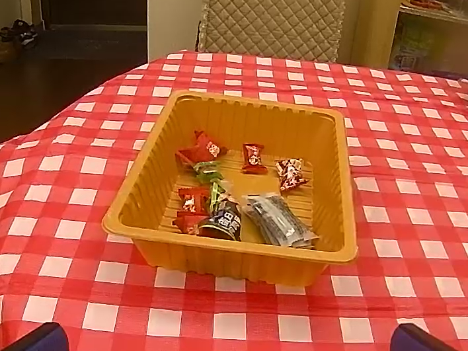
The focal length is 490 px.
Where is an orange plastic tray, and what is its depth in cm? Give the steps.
Position in the image: (238, 268)
Edges: (128, 172), (353, 204)
Apparent size = √((353 − 128)² + (204 − 172)²) = 227 px
Real size ≈ 21.4 cm
Depth = focal length × real size / apparent size = 490 × 21.4 / 227 = 46.2 cm
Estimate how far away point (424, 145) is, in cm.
67.8
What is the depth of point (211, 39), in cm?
142.1
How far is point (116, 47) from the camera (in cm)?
294.2
